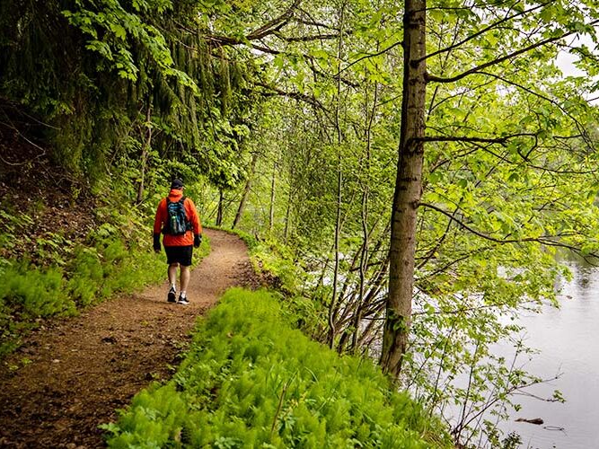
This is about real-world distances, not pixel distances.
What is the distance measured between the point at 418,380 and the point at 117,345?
15.6ft

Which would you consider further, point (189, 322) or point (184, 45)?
point (184, 45)

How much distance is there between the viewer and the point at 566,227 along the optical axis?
22.9 ft

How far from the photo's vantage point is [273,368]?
4512 mm

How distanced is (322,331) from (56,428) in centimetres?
739

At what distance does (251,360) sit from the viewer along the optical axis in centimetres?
476

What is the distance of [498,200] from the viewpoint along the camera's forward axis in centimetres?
674

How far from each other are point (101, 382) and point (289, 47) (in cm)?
753

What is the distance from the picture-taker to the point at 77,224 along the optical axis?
26.3 ft

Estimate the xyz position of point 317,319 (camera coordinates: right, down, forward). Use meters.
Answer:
(0.38, 2.02, 8.88)

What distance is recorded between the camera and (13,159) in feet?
25.4

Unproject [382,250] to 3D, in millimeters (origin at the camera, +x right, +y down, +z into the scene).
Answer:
(2073, 642, 10421)

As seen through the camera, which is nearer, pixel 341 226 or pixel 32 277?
pixel 32 277

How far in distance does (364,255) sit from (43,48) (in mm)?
6081

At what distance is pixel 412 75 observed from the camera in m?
4.77

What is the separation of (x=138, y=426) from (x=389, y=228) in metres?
7.46

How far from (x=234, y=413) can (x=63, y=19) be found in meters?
5.53

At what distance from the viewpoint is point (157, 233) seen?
740cm

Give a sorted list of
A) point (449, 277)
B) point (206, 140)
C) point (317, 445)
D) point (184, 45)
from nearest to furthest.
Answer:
point (317, 445) → point (184, 45) → point (449, 277) → point (206, 140)

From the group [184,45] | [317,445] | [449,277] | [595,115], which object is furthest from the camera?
[449,277]

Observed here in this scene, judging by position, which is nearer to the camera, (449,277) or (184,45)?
(184,45)

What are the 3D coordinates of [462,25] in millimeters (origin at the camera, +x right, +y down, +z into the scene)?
(2592, -3171, 6610)

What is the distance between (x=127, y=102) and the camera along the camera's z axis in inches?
267
